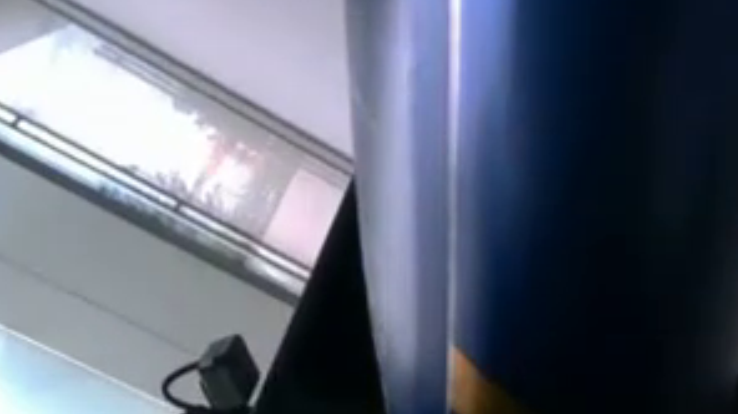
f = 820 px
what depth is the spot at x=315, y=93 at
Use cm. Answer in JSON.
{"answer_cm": 404.4}
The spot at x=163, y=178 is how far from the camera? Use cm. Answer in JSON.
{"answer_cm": 413.2}
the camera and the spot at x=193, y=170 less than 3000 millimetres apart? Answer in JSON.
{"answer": false}
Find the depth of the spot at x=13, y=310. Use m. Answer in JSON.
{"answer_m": 2.915}
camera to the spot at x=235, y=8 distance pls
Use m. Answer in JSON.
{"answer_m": 3.955}
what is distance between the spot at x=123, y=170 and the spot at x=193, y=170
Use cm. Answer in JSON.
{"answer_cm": 32.7}
